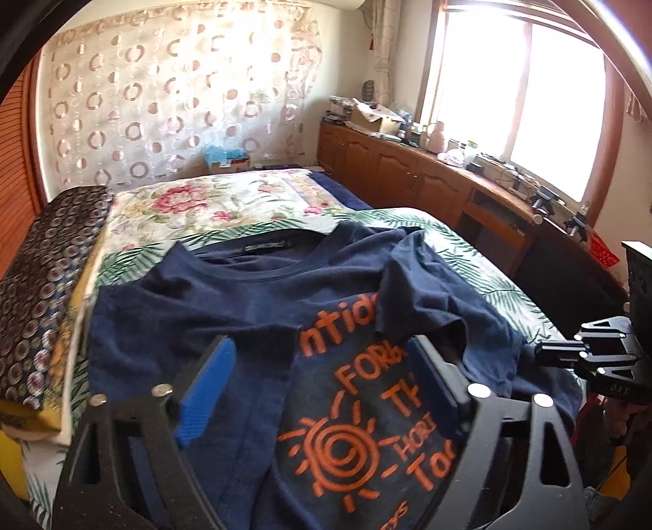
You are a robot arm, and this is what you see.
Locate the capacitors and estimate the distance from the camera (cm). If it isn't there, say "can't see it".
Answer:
can't see it
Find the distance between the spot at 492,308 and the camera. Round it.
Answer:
The depth is 24 centimeters.
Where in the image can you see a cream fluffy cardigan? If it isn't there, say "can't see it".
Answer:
can't see it
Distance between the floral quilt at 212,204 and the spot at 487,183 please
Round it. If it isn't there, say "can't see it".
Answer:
roughly 139 centimeters
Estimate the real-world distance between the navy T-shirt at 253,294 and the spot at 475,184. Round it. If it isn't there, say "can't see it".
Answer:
Looks like 127 centimeters.
